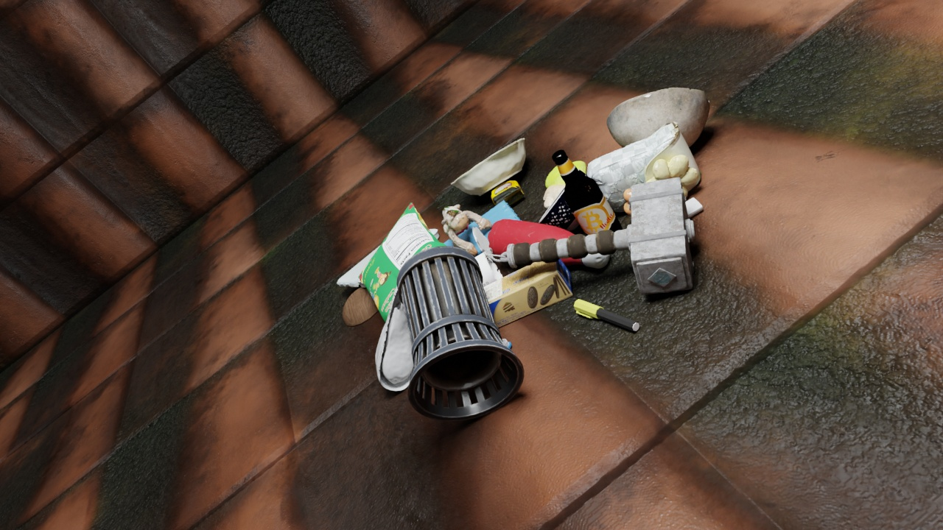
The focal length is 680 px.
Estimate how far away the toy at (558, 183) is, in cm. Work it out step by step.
Edges: (543, 205), (585, 163)
True size parallel to the image plane ≈ 11.8 cm
Size in pixels = √((585 - 543)² + (205 - 163)²) = 59 px
Depth = focal length × true size / size in pixels = 680 × 11.8 / 59 = 136.0 cm
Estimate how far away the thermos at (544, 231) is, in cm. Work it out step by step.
Edges: (486, 236), (609, 255)
True size parallel to the image plane ≈ 21.5 cm
Size in pixels = √((609 - 486)² + (255 - 236)²) = 124 px
Depth = focal length × true size / size in pixels = 680 × 21.5 / 124 = 117.9 cm
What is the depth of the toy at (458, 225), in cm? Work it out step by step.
Edges: (445, 207), (488, 229)
True size parallel to the image plane ≈ 9.3 cm
Size in pixels = √((488 - 445)² + (229 - 207)²) = 48 px
Depth = focal length × true size / size in pixels = 680 × 9.3 / 48 = 131.8 cm
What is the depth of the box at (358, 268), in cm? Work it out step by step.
Edges: (339, 286), (433, 228)
True size parallel to the image plane ≈ 25.0 cm
Size in pixels = √((433 - 339)² + (286 - 228)²) = 110 px
Depth = focal length × true size / size in pixels = 680 × 25.0 / 110 = 154.5 cm
